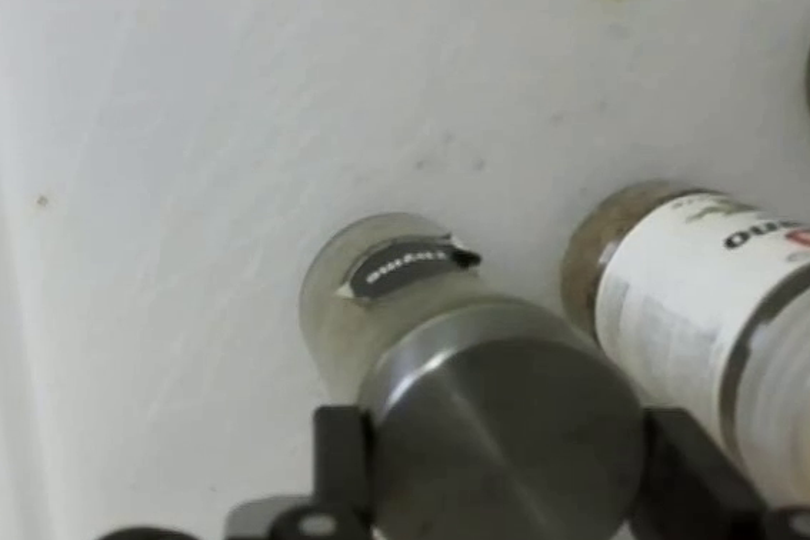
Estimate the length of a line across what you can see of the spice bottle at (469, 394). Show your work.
Actual size ≈ 3.5 cm
Edge pixels: (374, 431), (596, 347)
Size in pixels = √((596 − 374)² + (431 − 347)²) = 237 px
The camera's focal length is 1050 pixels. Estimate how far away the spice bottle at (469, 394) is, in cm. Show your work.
Distance from the camera = focal length × actual size / size in pixels = 1050 × 3.5 / 237 = 15.5 cm
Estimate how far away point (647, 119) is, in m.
0.243
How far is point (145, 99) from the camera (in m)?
0.230
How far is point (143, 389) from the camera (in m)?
0.252
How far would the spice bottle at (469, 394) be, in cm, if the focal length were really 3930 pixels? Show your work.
Distance from the camera = focal length × actual size / size in pixels = 3930 × 3.5 / 237 = 58.0 cm
